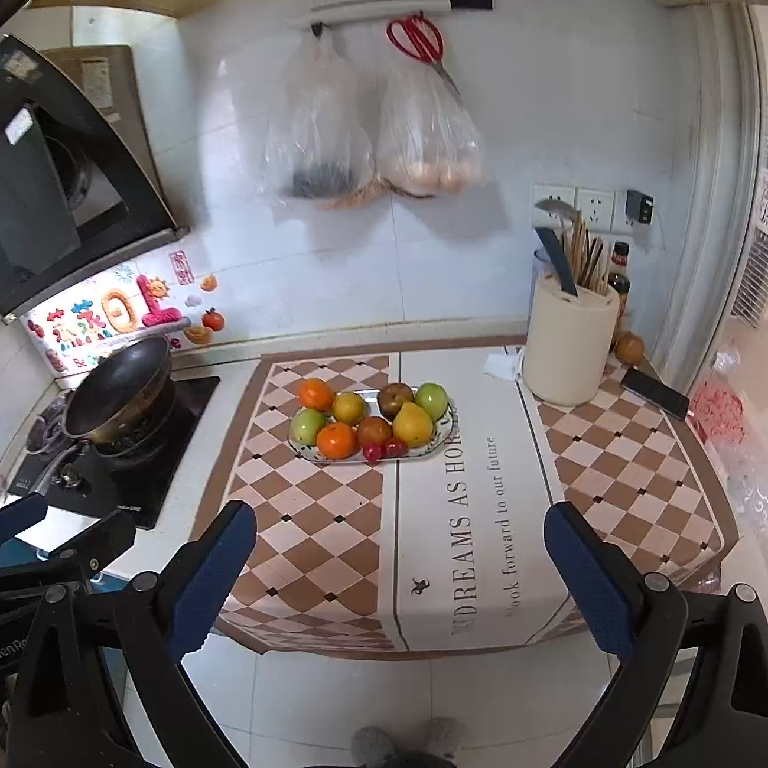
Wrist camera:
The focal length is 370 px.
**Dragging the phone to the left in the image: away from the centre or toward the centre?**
toward the centre

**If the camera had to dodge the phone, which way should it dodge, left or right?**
left

